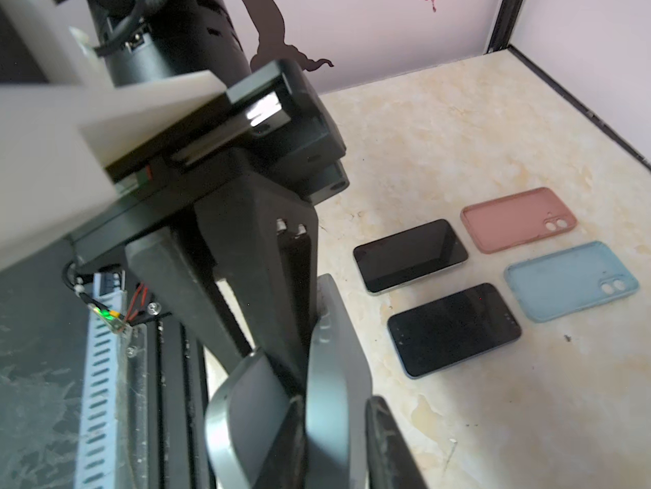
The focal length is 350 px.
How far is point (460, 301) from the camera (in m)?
0.424
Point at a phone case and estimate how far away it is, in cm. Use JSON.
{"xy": [330, 353], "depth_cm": 10.0}
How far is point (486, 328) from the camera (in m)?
0.404
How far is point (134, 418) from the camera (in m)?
0.367
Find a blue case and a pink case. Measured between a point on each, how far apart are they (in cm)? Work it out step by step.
Blue case: at (572, 281), depth ≈ 44.2 cm
Pink case: at (516, 218), depth ≈ 49.9 cm
Offset in the image plane ≈ 8.8 cm
Depth offset = 49.9 - 44.2 = 5.7 cm
Distance = √(offset in the image plane² + depth offset²) = √(8.8² + 5.7²) = 10.5 cm
